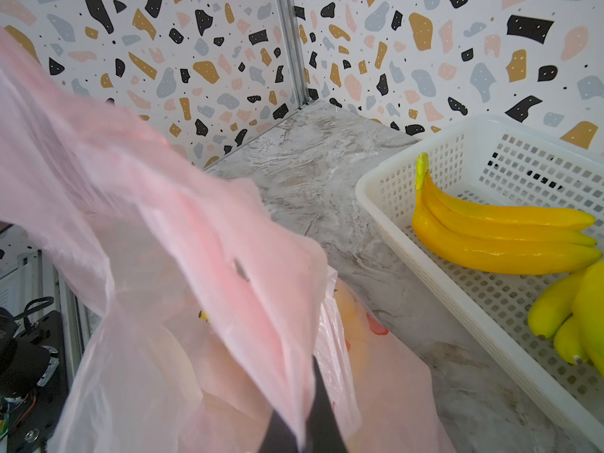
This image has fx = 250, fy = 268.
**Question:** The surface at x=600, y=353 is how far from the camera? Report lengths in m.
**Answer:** 0.193 m

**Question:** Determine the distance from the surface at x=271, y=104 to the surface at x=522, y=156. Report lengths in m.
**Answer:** 0.618 m

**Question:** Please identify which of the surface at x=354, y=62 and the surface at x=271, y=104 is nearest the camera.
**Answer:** The surface at x=354, y=62

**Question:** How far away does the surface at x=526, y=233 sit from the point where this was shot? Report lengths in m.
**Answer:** 0.313 m

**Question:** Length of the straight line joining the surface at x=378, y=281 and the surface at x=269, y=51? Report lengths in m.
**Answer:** 0.629 m

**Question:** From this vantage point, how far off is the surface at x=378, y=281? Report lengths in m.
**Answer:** 0.375 m

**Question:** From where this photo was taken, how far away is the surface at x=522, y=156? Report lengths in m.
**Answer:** 0.363 m

